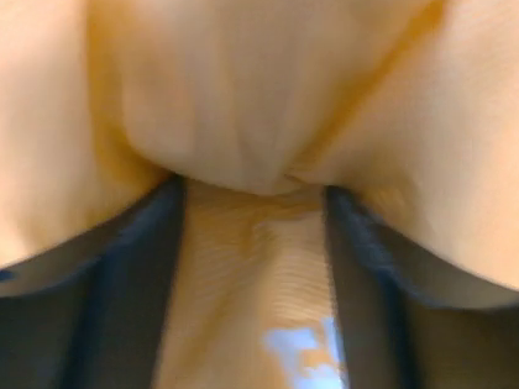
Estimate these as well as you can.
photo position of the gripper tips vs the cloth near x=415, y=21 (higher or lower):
lower
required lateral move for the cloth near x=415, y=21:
right
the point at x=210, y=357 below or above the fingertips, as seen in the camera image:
below
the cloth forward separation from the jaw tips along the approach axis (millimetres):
7
